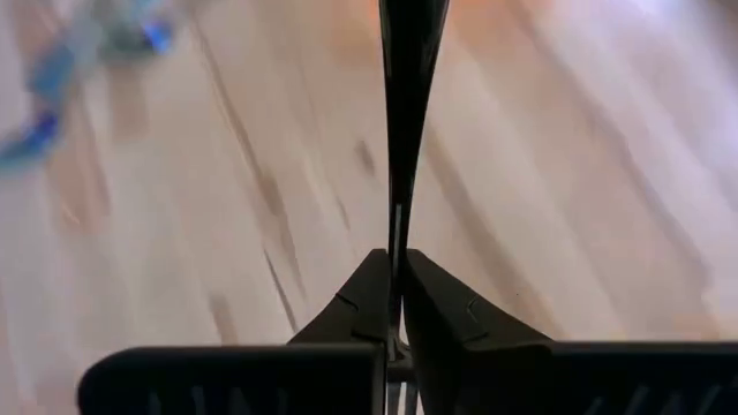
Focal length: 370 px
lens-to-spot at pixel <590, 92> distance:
24.4 cm
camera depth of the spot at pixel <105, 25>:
29.5 cm
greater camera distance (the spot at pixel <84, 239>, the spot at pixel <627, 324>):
The spot at pixel <84, 239>
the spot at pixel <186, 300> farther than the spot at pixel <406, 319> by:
14.3 cm
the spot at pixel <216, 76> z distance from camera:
27.5 cm
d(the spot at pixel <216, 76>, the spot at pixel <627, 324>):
31.2 cm
